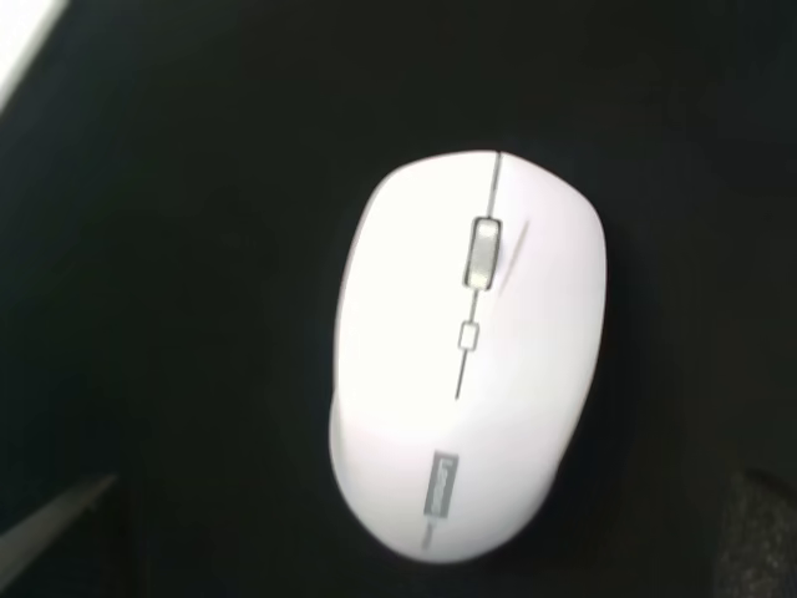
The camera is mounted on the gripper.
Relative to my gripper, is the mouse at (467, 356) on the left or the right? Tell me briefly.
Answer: From what I can see, right.
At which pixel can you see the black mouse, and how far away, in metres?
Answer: There isn't a black mouse in this view.
